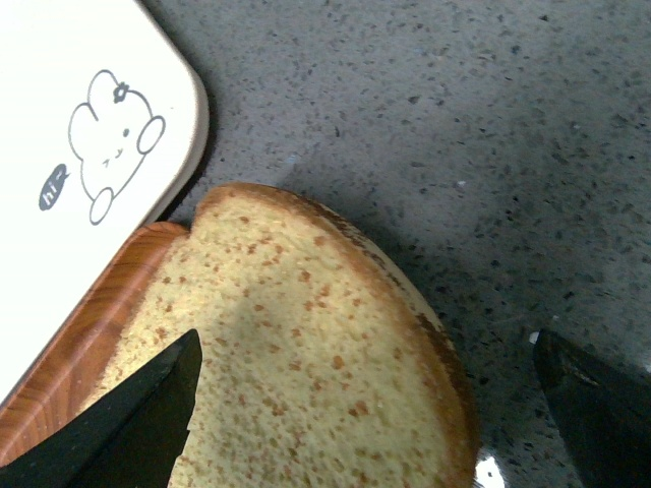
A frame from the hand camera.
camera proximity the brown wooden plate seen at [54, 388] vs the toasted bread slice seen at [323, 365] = the toasted bread slice
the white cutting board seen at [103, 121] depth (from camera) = 0.207 m
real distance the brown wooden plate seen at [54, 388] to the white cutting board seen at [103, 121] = 0.140 m
